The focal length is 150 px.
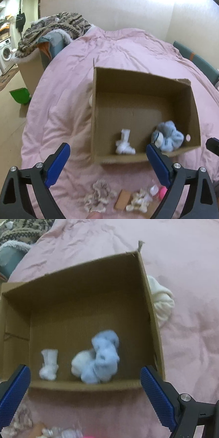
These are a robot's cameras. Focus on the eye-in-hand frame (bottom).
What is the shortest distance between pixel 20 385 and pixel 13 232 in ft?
2.666

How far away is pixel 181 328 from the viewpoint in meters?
0.278

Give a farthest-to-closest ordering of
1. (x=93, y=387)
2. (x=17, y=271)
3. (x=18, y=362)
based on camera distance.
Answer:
(x=17, y=271) → (x=18, y=362) → (x=93, y=387)

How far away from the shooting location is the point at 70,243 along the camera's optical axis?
2.165 feet

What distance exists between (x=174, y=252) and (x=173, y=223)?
15.36 inches

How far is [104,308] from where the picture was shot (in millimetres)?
304

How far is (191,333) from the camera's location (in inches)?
10.51

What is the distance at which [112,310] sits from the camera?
29.9cm

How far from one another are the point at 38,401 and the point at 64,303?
22.3 centimetres

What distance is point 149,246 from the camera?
1.582 ft

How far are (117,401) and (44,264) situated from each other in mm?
601

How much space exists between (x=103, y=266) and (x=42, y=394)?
0.267 meters

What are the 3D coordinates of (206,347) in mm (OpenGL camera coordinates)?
(188, -35, -244)

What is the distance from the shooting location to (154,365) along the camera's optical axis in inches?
9.47

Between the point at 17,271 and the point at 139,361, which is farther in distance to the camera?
the point at 17,271

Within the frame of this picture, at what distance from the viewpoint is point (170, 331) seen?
28.1 cm

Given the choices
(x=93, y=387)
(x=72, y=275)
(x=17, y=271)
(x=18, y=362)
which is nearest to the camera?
(x=93, y=387)

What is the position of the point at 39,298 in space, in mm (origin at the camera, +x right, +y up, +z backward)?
(-154, 65, -301)

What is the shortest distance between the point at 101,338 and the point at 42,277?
5.68 inches

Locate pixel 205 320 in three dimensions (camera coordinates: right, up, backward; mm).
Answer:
(202, 15, -268)

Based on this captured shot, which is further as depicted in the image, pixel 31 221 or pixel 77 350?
pixel 31 221

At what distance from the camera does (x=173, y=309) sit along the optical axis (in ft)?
0.993

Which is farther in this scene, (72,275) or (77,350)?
(77,350)
